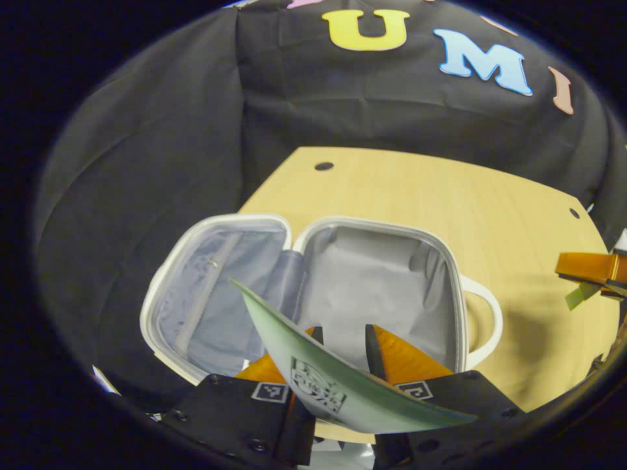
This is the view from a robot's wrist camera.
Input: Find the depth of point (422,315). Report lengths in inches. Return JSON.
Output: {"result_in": 10.4}
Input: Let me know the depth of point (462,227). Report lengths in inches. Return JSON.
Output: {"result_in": 15.4}
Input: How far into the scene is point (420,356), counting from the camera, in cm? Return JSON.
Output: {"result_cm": 7.5}
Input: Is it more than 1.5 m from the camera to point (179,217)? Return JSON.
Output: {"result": false}
